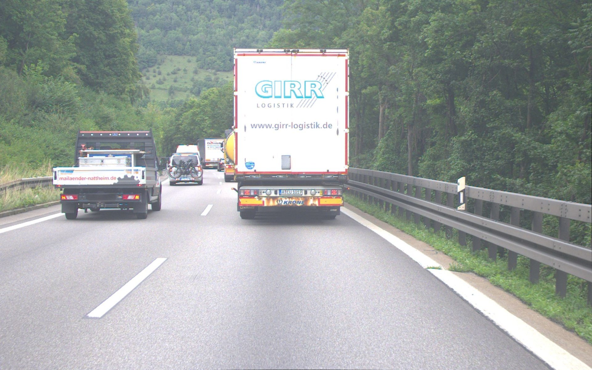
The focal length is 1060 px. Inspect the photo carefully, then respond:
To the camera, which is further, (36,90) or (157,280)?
(36,90)

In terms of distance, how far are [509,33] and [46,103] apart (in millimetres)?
43079

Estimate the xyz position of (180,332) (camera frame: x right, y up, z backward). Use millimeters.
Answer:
(-1006, -1327, -9355)

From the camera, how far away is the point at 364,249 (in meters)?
17.7

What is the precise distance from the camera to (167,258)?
15723 mm

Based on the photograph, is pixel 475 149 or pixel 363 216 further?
pixel 475 149

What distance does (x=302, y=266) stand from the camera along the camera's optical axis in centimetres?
1487

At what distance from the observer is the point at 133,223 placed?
23535mm

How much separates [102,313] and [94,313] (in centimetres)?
13

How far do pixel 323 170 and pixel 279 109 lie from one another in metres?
1.62

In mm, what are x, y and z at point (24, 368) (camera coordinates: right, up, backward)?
(-1972, -1359, -7735)

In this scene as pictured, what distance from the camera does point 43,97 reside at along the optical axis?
228 feet

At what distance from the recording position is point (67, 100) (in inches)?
2752

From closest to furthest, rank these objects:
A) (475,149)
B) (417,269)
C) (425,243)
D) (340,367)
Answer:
(340,367) < (417,269) < (425,243) < (475,149)

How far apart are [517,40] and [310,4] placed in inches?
1450

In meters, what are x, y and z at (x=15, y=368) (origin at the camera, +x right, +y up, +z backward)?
(-2.01, -1.35, -7.64)

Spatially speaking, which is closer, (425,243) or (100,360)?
(100,360)

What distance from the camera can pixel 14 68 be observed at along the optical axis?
79.7 m

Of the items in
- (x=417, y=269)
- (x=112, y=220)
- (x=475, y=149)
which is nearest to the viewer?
(x=417, y=269)

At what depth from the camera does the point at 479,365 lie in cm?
795

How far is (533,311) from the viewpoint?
36.7 feet

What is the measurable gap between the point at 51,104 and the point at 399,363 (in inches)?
2512

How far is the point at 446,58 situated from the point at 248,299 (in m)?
32.0
